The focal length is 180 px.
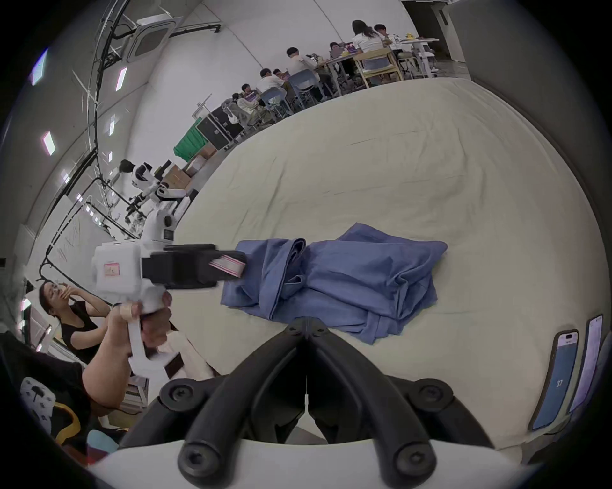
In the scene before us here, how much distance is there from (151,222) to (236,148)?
5.402 ft

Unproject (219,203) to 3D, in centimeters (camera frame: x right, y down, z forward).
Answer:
(-41.0, -19.6, 78.8)

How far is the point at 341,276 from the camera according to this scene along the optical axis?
251 millimetres

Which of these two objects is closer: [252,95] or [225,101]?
[225,101]

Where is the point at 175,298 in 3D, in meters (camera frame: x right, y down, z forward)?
(-0.510, 0.211, 0.574)

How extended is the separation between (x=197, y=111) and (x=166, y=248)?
8865mm

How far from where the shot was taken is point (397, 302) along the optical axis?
209mm

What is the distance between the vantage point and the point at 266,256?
31.2 cm

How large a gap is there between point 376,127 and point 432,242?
1.577ft

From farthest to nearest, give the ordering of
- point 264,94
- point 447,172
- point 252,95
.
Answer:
1. point 252,95
2. point 264,94
3. point 447,172

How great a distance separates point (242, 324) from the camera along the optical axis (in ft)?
1.155

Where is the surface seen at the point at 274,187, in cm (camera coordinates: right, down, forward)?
(-10.5, -19.0, 57.7)

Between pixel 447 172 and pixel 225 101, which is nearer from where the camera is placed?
pixel 447 172

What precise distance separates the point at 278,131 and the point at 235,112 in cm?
294.7

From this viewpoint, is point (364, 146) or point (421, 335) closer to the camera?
point (421, 335)

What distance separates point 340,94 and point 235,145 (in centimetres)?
344.6

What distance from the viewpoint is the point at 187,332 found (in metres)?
0.434

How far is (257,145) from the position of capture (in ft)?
3.429

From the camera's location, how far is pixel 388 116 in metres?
0.502

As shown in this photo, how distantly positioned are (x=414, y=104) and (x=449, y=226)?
23.49 inches

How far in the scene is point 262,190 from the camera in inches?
24.09

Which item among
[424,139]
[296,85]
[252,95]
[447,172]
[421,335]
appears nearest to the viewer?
[421,335]

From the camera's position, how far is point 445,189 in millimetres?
270
